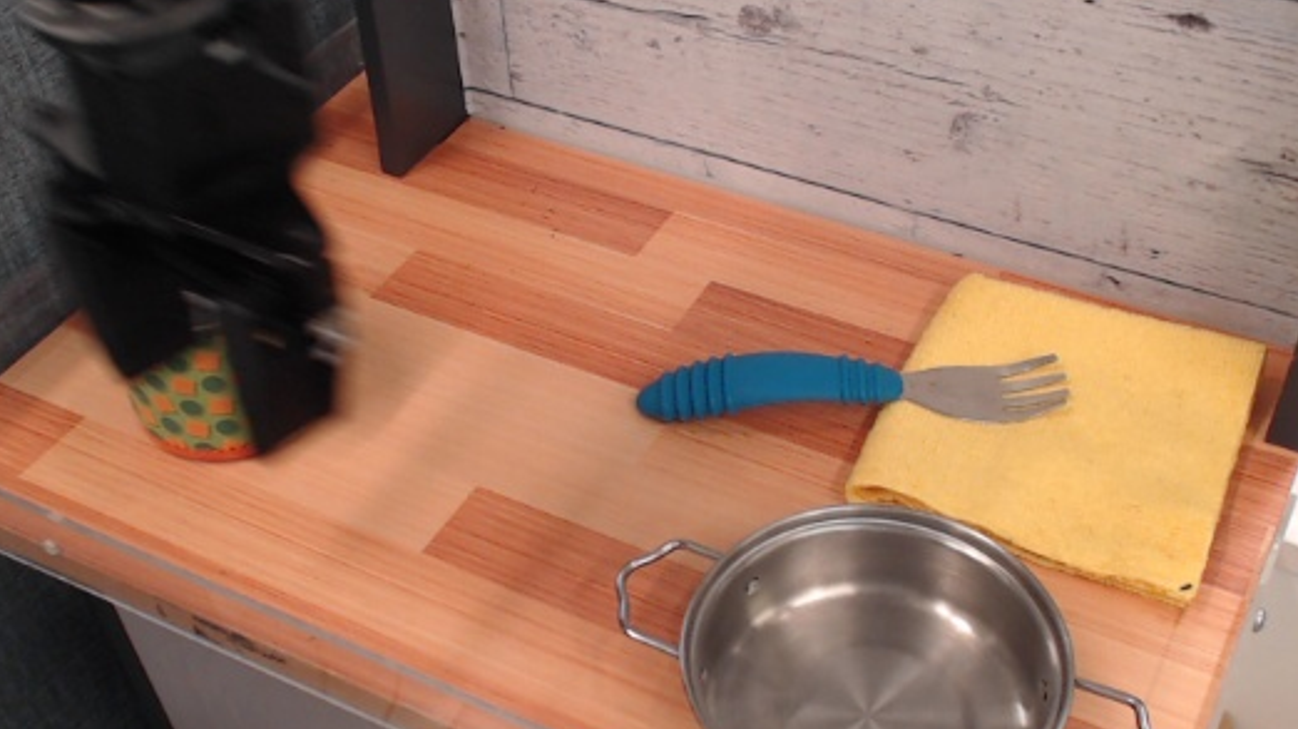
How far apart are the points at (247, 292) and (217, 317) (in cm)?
1.0
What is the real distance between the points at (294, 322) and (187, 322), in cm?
8.0
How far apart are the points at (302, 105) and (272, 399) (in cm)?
7.0
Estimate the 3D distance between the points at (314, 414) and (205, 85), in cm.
8.6
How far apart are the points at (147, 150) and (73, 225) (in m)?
0.05
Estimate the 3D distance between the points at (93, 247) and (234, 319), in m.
0.06
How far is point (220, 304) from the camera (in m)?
0.34
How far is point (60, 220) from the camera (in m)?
0.37
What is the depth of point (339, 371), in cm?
37.2
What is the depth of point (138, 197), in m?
0.34
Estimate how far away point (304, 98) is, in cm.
35.8
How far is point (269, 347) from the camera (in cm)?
34.6
